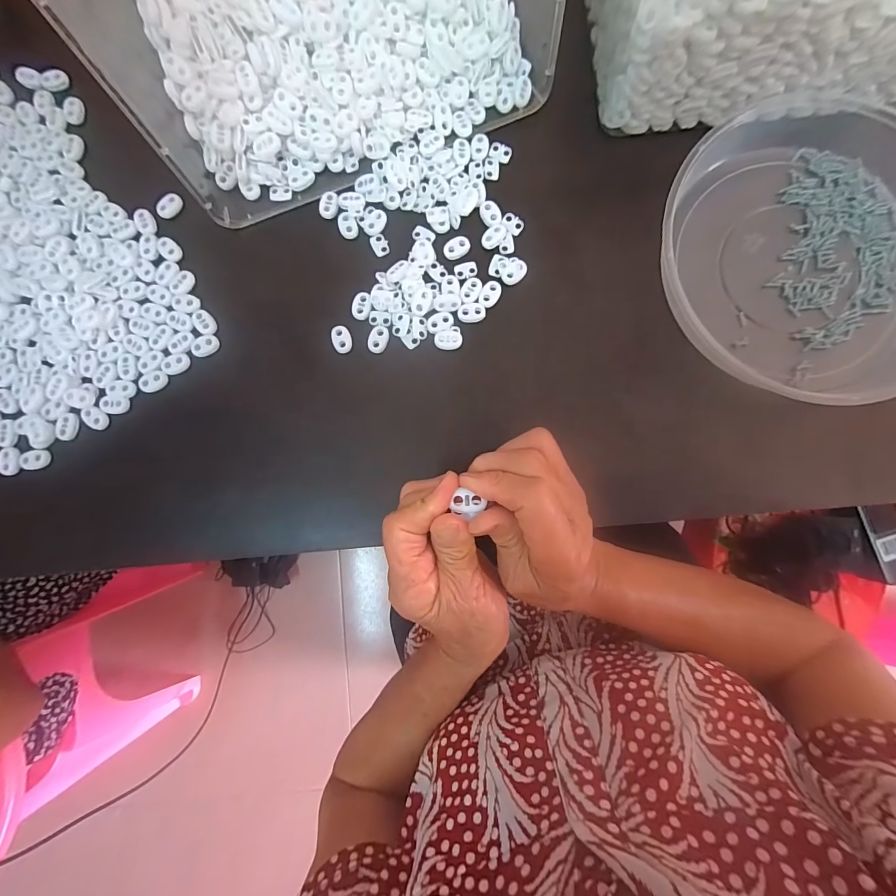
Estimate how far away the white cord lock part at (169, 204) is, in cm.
33.8
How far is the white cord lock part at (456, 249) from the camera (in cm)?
33.1
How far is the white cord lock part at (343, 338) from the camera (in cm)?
32.6
